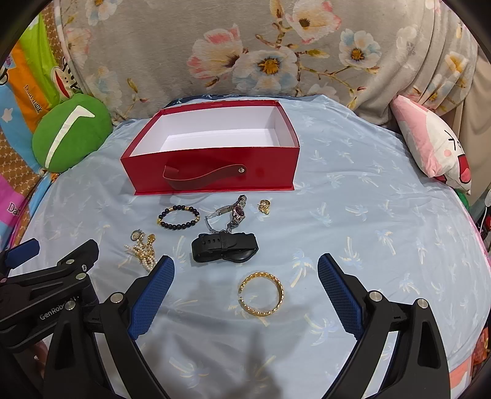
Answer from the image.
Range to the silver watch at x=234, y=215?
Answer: 29.6 centimeters
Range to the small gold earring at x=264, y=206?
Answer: 32.0 centimeters
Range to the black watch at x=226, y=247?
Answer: 23.7 centimeters
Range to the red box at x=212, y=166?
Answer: 31.1 centimeters
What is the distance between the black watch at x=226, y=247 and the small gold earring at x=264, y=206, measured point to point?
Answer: 11.4 centimeters
